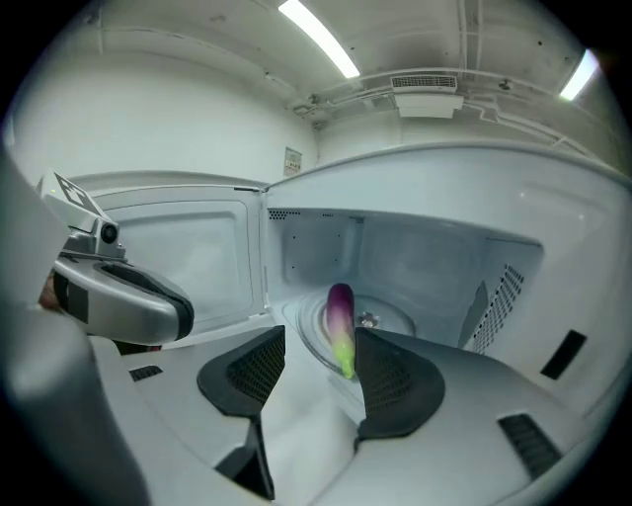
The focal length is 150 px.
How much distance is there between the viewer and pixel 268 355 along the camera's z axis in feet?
0.233

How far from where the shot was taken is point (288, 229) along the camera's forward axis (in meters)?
0.257

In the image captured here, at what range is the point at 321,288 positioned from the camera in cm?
34.3

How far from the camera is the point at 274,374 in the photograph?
2.99 inches

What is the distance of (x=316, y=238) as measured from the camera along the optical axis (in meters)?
0.309

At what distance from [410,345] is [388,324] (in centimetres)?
20.5

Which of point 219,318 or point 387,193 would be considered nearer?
point 387,193

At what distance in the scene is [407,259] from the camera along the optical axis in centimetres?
30.1

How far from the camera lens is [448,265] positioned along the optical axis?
0.223 meters

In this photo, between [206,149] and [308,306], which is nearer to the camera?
[308,306]

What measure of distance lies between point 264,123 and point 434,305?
294.9 centimetres

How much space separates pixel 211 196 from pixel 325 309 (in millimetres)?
263

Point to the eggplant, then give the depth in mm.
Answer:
(341,322), 191 mm

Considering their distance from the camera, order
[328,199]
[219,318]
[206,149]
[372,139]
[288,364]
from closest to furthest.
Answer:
[328,199] < [288,364] < [219,318] < [206,149] < [372,139]

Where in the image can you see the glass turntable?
(390,322)

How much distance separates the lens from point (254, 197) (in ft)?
0.697

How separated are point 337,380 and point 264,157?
2.726 m

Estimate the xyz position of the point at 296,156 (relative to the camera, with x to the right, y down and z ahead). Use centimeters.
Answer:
(-39.2, -189.0, 257.6)

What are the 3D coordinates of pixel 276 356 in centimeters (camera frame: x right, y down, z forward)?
(-2.5, 6.1, 7.8)
